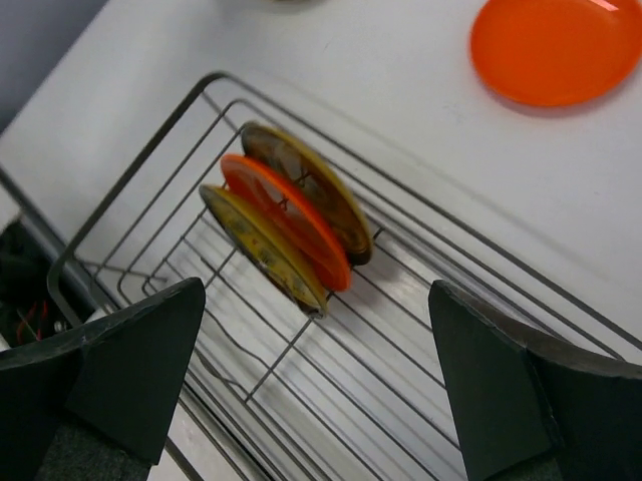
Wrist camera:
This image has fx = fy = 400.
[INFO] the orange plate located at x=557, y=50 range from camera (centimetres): 37.2
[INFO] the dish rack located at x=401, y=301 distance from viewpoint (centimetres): 36.2
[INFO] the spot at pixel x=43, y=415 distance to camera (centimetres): 6.7
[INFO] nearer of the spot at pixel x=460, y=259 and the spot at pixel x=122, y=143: spot at pixel x=460, y=259
